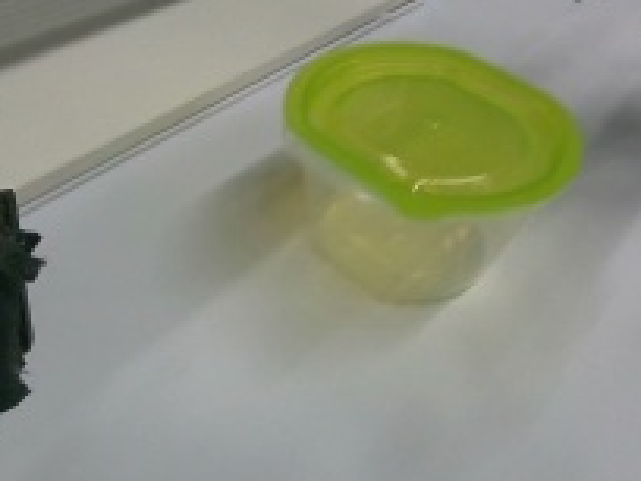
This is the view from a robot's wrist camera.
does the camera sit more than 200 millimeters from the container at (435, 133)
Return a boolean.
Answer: True
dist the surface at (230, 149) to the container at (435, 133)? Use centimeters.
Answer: ~10.7 centimeters.
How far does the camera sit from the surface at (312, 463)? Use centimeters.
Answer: ~20.9 centimeters.
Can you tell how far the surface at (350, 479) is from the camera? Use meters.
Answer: ~0.207 meters.
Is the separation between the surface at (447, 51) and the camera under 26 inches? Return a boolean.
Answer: True
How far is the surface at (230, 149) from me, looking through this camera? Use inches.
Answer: ~12.4 inches.
